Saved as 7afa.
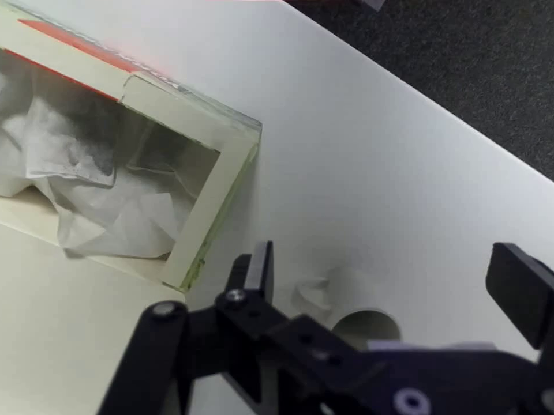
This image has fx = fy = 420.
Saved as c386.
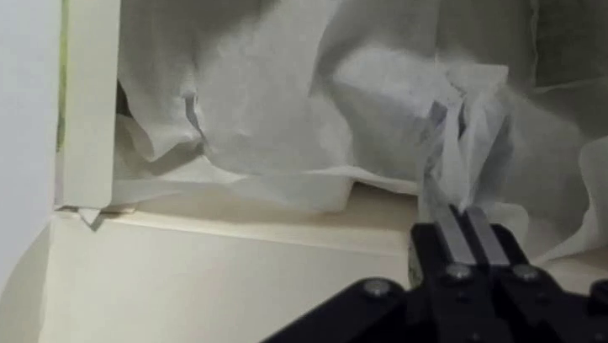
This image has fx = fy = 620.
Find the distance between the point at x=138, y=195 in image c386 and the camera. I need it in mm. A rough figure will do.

225

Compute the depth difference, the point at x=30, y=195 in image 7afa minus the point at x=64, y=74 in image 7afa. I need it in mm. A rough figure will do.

78

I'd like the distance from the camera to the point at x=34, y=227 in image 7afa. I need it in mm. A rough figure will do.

317

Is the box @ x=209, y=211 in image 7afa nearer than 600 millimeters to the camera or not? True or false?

True

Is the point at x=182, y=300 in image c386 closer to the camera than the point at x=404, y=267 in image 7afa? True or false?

True

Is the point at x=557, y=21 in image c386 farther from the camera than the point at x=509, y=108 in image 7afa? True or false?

False

